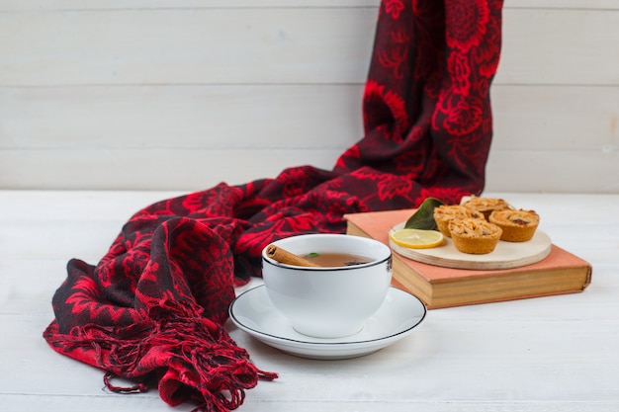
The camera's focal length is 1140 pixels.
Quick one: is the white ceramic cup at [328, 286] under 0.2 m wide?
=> Yes.
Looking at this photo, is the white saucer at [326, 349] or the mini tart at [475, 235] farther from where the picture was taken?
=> mini tart
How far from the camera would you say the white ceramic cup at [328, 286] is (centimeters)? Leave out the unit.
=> 84.4
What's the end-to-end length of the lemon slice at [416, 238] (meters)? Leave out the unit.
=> 0.051
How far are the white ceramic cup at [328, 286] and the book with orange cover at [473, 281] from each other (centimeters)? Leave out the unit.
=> 20.6
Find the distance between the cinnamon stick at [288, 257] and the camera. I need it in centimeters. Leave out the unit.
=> 85.9
